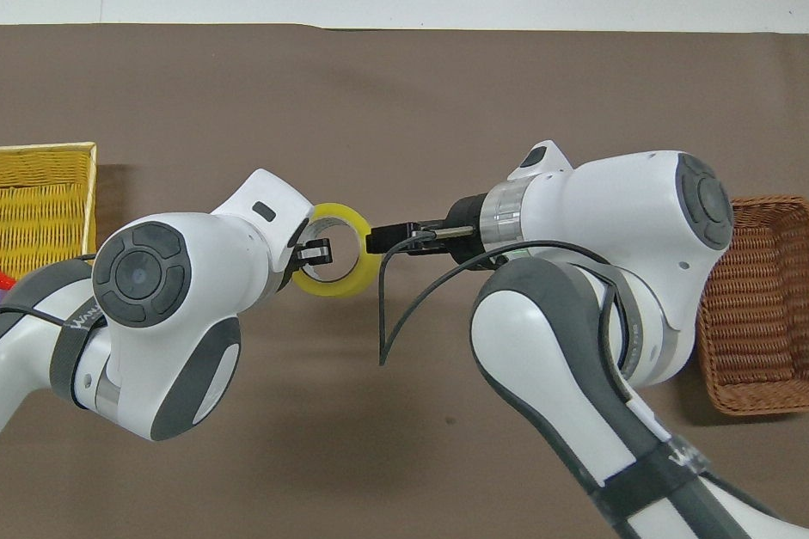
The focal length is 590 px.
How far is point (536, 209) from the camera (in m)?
0.499
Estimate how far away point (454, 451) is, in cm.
84.7
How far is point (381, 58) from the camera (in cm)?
91.4
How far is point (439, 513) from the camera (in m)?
0.831
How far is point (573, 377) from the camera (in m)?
0.373
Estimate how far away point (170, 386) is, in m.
0.427
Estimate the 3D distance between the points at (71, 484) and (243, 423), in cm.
24.7
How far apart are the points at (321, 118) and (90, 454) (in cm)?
59.2
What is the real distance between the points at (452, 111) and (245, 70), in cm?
33.0
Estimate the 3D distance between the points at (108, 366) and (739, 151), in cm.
94.2
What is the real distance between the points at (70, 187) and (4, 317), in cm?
47.8
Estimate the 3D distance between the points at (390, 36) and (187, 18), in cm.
32.1
